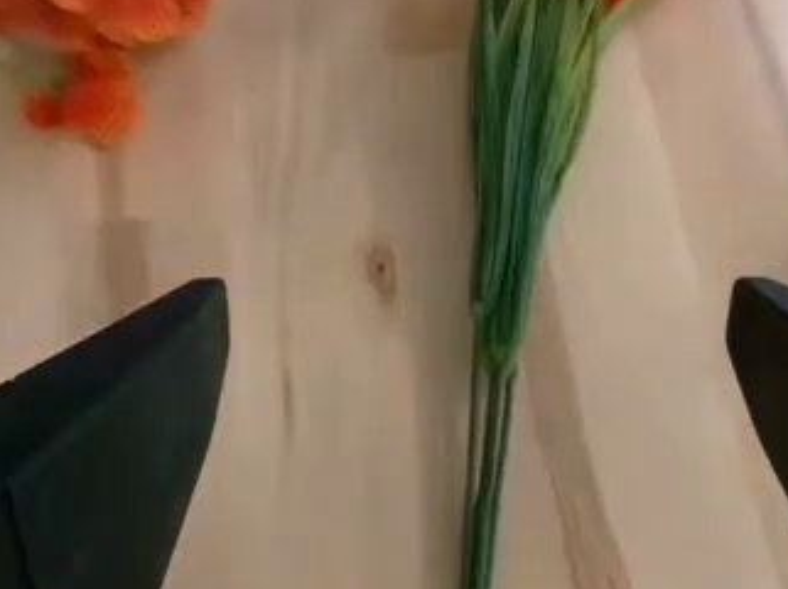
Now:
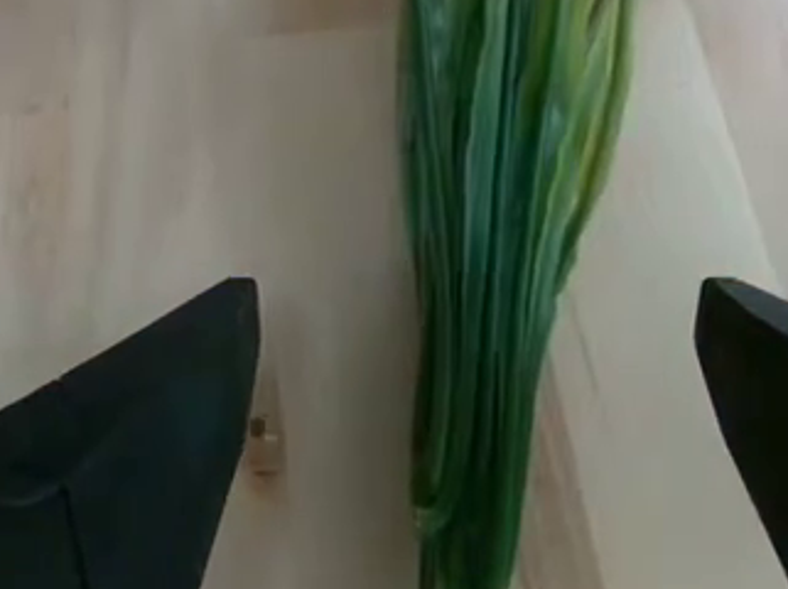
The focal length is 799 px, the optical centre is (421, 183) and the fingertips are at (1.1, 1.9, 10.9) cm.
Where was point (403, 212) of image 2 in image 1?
[469, 160]
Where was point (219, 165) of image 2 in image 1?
[363, 126]
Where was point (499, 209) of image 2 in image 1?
[522, 154]
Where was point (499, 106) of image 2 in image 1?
[525, 96]
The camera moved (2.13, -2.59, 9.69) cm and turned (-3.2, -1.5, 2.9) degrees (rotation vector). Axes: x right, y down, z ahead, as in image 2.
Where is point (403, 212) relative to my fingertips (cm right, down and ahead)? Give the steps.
Same point in image 1: (469, 160)
Lens distortion: small
Without the rotation = (469, 160) rotated by (3.2, 1.5, -2.9) degrees = (488, 112)
Parallax in y = 112 − 212 = -100 px
Pixels from centre = 112 − 183 = -71 px
Depth = (focal length × move down − pixels from centre × move ahead) ÷ parallax = (799 × (-2.59) − (-71) × 9.69) ÷ (-100) = (-2069.41 − (-687.99)) ÷ (-100) = -1381.42 ÷ (-100) = 13.8 cm
Right of the camera = (x − centre x) × depth ÷ focal length = (403 − 421) × 13.8 ÷ 799 = -0.3 cm
Down from the camera = (y − centre y) × depth ÷ focal length = (212 − 183) × 13.8 ÷ 799 = 0.5 cm
Offset = (right, down, depth) − fingertips = (-0.3, 0.5, 13.8) − (1.1, 1.9, 10.9) = (-1.4, -1.4, 2.9) cm
Between the fingers? no
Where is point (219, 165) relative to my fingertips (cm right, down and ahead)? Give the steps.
Same point in image 1: (363, 126)
Lens distortion: small
Without the rotation = (363, 126) rotated by (3.2, 1.5, -2.9) degrees = (380, 84)
Parallax in x = 380 − 219 = 161 px
Pixels from centre = 380 − 421 = -41 px
Depth = (focal length × move right − pixels from centre × move ahead) ÷ parallax = (799 × 2.13 − (-41) × 9.69) ÷ 161 = (1701.87 − (-397.29)) ÷ 161 = 2099.16 ÷ 161 = 13.0 cm
Right of the camera = (x − centre x) × depth ÷ focal length = (219 − 421) × 13.0 ÷ 799 = -3.3 cm
Down from the camera = (y − centre y) × depth ÷ focal length = (165 − 183) × 13.0 ÷ 799 = -0.3 cm
Offset = (right, down, depth) − fingertips = (-3.3, -0.3, 13.0) − (1.1, 1.9, 10.9) = (-4.4, -2.2, 2.1) cm
Between the fingers? no
